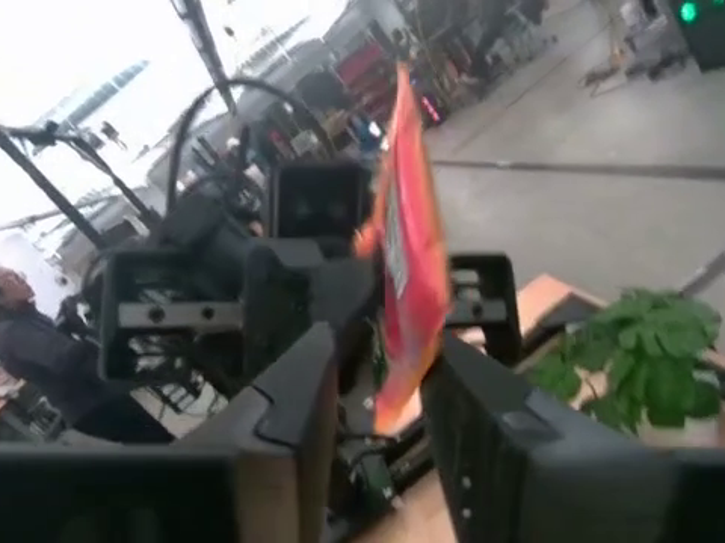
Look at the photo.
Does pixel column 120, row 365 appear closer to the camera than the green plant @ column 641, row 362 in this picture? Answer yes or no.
Yes
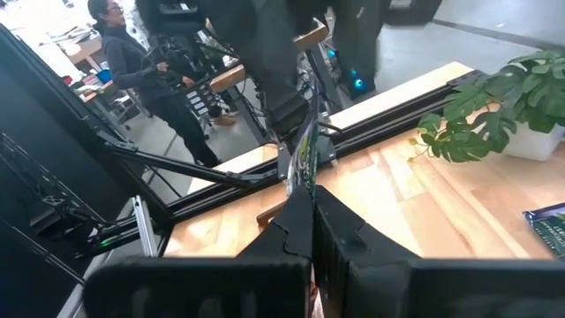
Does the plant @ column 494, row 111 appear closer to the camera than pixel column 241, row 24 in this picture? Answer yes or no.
No
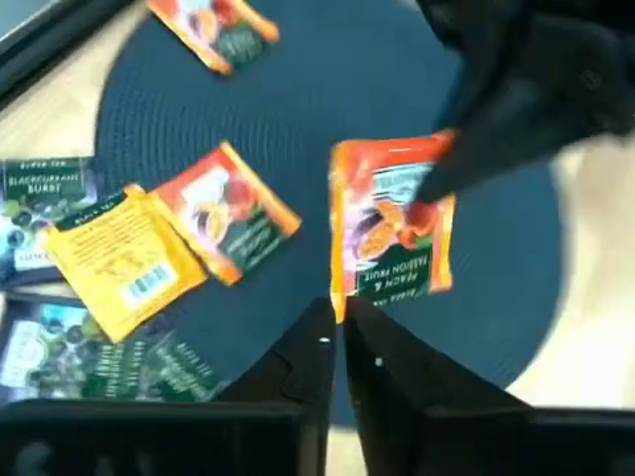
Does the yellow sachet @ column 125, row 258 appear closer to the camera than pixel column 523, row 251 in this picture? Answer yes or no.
Yes
